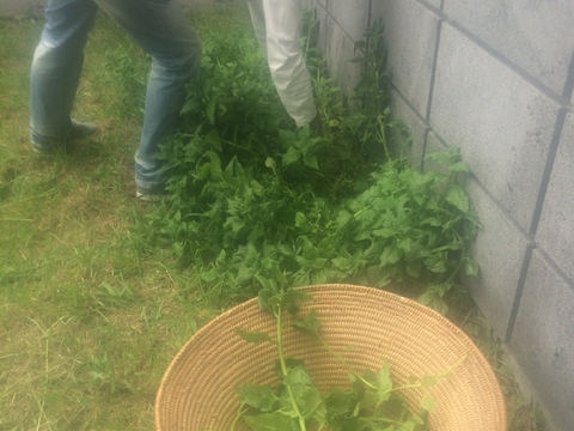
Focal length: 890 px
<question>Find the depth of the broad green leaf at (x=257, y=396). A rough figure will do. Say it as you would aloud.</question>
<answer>four feet</answer>
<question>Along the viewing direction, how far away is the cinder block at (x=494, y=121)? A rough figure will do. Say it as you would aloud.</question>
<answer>four feet</answer>
